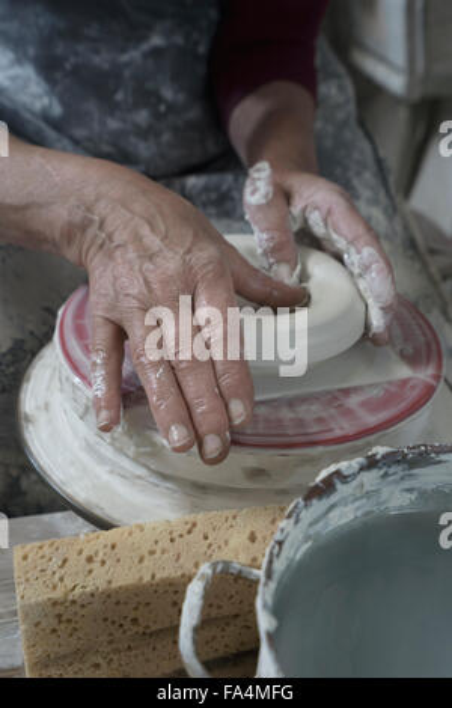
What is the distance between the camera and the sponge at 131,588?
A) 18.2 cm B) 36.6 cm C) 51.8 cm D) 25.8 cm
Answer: C
